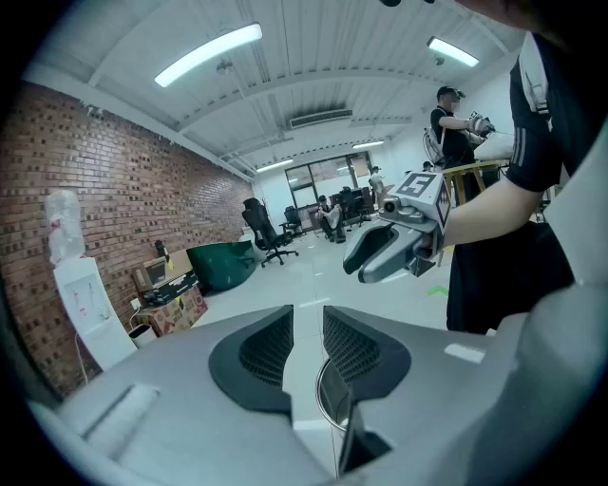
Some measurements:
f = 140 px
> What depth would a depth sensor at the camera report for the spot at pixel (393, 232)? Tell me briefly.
Roughly 0.19 metres.
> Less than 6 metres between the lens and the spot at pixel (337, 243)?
Yes.
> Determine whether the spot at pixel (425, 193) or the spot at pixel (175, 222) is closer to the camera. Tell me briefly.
The closer one is the spot at pixel (425, 193).
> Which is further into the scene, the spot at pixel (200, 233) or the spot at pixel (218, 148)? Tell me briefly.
My answer is the spot at pixel (218, 148).
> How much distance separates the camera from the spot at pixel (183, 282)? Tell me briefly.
1.11 metres, roughly.
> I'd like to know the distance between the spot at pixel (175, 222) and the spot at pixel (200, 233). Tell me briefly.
Approximately 0.50 metres.
